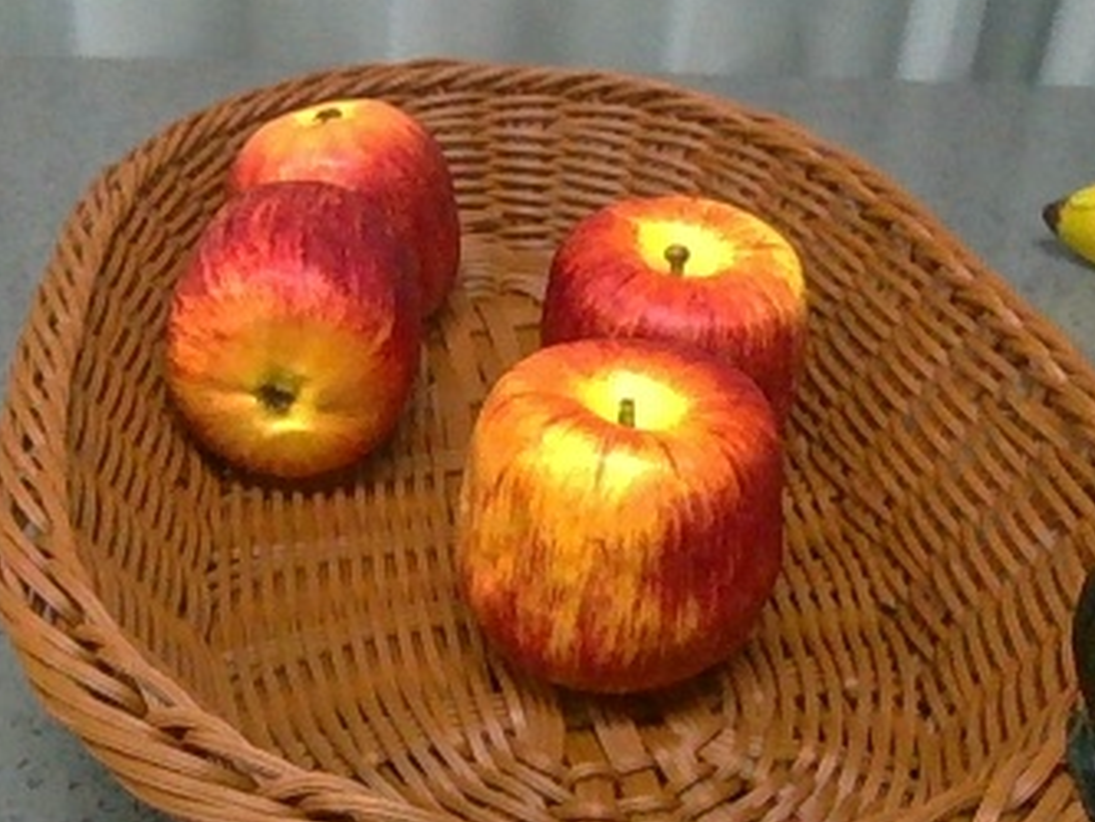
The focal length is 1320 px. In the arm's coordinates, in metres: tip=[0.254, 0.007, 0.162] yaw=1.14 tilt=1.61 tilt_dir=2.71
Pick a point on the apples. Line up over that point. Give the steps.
Apples: pixel (619, 511)
Spot straight below the gripper: below the picture
Gap right in the picture ≈ 0.037 m
Gap up in the picture ≈ 0.118 m
Picture right, in the arm's axes = (cos(yaw), sin(yaw)) = (cos(1.14), sin(1.14)) = (0.418, 0.909)
Picture up, in the arm's axes = (-sin(yaw), cos(yaw)) = (-0.909, 0.418)
Move = gap right × picture right + gap up × picture up = 0.037 × (0.418, 0.909) + 0.118 × (-0.909, 0.418) = (-0.092, 0.083) m
New position = tip + move = (0.254, 0.007) + (-0.092, 0.083) = (0.162, 0.090) m
Distance to move = √((-0.092)² + 0.083²) = 0.124 m
Lined up before moving (within 0.02 m)? 0.124 ≥ 0.02, so no
